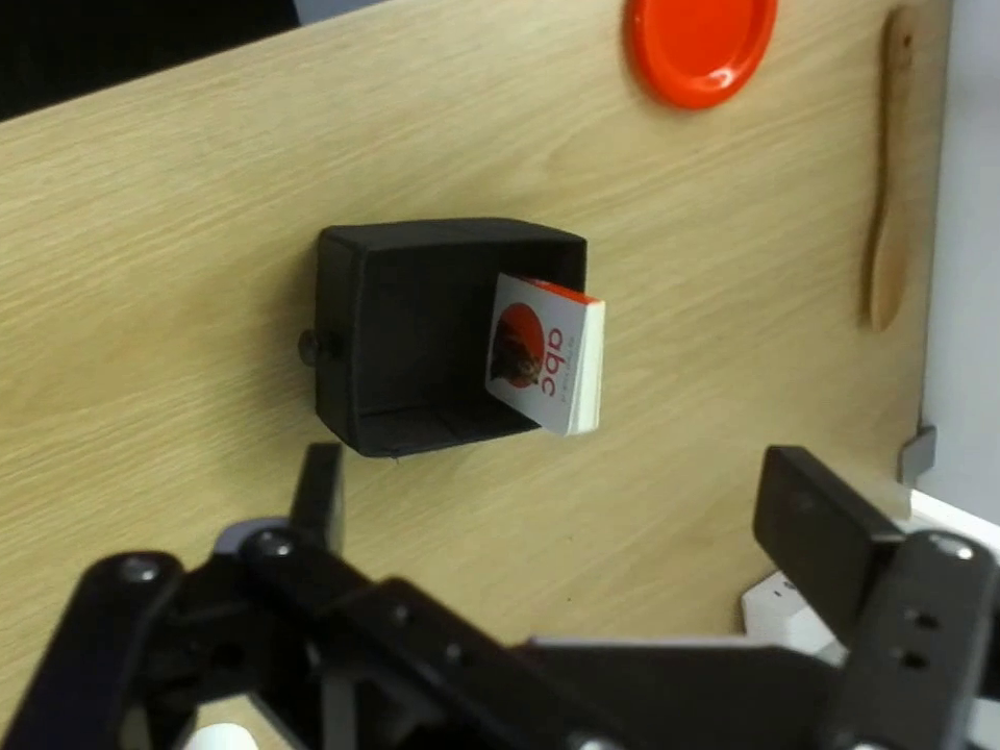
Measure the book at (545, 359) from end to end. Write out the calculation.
Physical size ≈ 9.9 cm
Opposite edges: (539, 426), (554, 284)
Apparent size = sqrt((554 - 539)^2 + (426 - 284)^2) = 143 px
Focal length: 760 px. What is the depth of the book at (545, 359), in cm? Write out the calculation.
Distance = focal length * physical size / apparent size = 760 * 9.9 / 143 = 52.6 cm
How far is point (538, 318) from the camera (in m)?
0.519
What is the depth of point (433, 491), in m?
0.607
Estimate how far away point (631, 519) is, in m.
0.726
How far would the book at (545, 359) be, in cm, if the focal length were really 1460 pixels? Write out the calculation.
Distance = focal length * physical size / apparent size = 1460 * 9.9 / 143 = 101.1 cm
